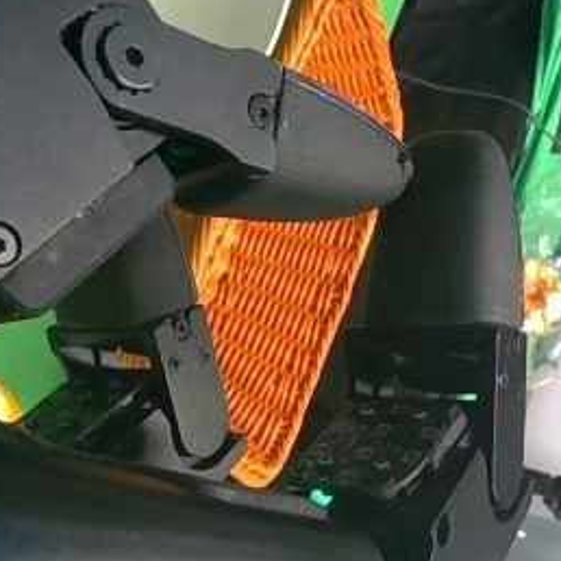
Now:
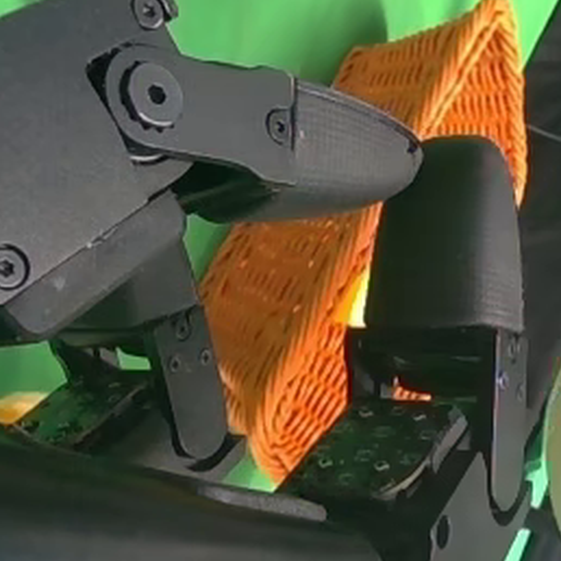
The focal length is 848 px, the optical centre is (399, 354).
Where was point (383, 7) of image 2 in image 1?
out of view
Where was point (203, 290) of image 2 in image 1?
hidden
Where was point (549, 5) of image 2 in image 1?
out of view
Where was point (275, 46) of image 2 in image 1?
hidden
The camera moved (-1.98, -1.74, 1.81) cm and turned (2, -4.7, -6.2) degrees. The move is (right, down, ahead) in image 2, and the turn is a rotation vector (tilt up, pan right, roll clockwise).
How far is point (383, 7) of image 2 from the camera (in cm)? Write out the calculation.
Same point in image 1: out of view, so can't triangulate
Estimated depth: about 50.9 cm
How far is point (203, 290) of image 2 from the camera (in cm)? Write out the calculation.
Same point in image 1: hidden, so can't triangulate
Estimated depth: about 42.8 cm
